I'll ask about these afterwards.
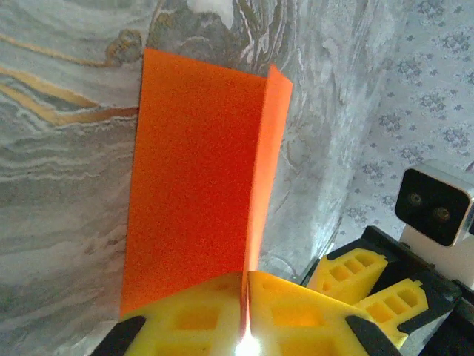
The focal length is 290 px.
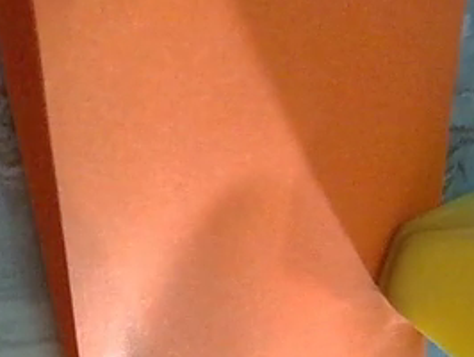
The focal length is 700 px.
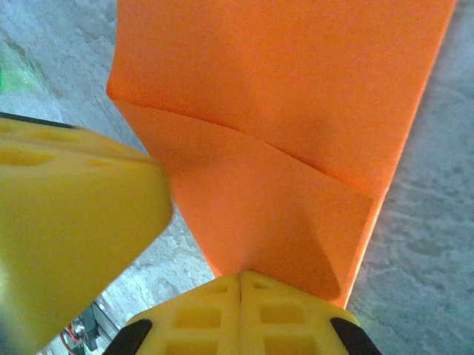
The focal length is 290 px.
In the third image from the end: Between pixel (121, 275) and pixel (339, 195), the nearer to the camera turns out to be pixel (121, 275).
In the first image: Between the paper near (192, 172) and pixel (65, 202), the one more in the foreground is pixel (65, 202).
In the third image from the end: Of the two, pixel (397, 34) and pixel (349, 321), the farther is pixel (397, 34).
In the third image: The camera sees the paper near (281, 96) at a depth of 0.063 meters.
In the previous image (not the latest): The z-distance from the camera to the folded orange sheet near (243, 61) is 0.093 meters.
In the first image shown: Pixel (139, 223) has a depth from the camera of 0.080 meters.
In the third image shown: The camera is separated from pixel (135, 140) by 0.116 meters.
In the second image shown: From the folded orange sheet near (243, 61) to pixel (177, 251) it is 0.026 meters.
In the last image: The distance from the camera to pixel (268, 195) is 0.073 meters.
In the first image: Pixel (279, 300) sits 0.071 meters from the camera.
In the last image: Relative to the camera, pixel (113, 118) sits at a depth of 0.124 meters.
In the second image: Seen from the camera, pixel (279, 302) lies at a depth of 0.115 meters.
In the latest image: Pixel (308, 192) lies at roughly 0.065 meters from the camera.
